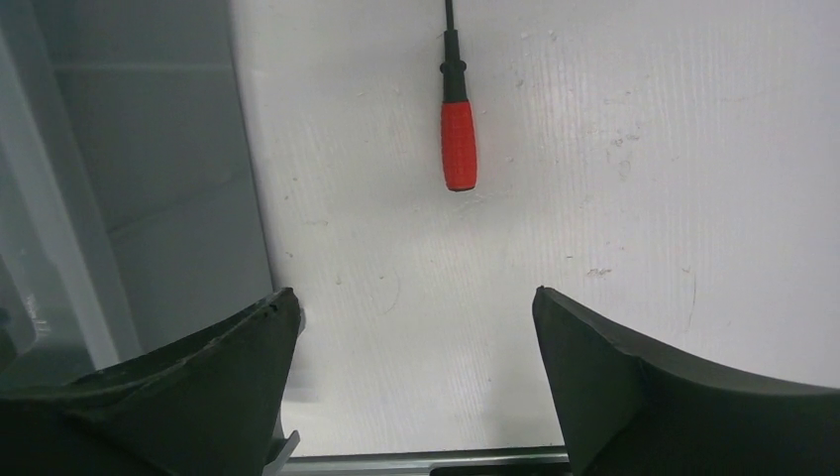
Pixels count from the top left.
Suppose the bin located at (149, 178) moved straight down the image without any sideways drift. Would it end up in the left half of the frame?
Answer:
Yes
In a list sorted by increasing x-coordinate, would an object exactly at the image centre come after or before the bin located at (149, 178)?
Answer:
After
